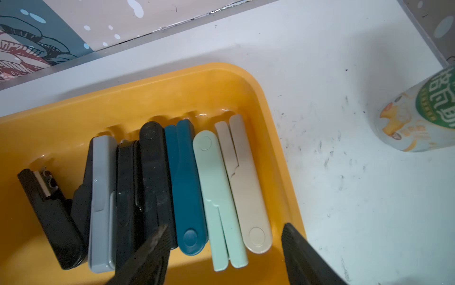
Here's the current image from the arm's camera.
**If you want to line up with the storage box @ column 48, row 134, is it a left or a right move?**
Left

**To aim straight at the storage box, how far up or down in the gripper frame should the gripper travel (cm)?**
Up 0.2 cm

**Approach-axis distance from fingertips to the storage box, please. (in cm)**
12.5 cm

